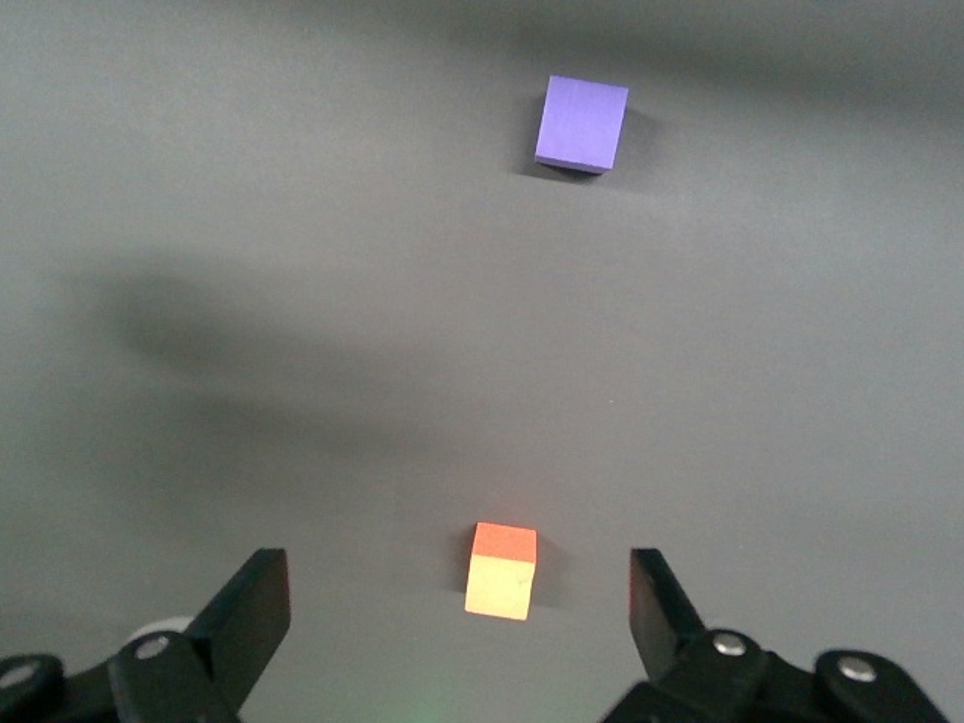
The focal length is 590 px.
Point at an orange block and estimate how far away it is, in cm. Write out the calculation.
Location: (500, 570)
Opposite edges: (495, 617), (508, 526)
Size in the image = √((508 − 495)² + (617 − 526)²) = 92 px
True size ≈ 8.6 cm
Depth = focal length × true size / size in the image = 590 × 8.6 / 92 = 55.2 cm
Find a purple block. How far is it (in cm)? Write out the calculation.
Location: (583, 124)
Opposite edges: (541, 117), (620, 133)
Size in the image = √((620 − 541)² + (133 − 117)²) = 81 px
True size ≈ 6.3 cm
Depth = focal length × true size / size in the image = 590 × 6.3 / 81 = 45.9 cm
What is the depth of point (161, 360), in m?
0.585
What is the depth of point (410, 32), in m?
0.498
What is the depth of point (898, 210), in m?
0.502
